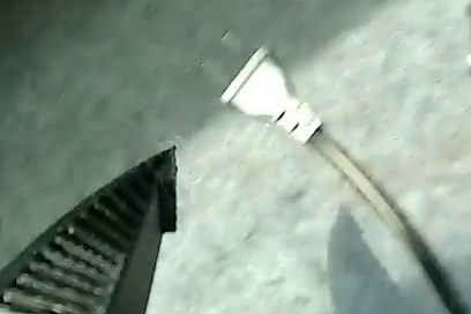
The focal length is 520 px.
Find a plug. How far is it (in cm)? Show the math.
Position in the image: (261, 90)
Opposite edges: (239, 71), (315, 130)
Size in pixels = √((315 − 239)² + (130 − 71)²) = 96 px
Actual size ≈ 3.8 cm
Distance = focal length × actual size / size in pixels = 520 × 3.8 / 96 = 20.6 cm
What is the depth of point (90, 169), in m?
0.233
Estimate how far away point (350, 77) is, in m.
0.204
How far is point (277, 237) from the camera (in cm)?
20.9
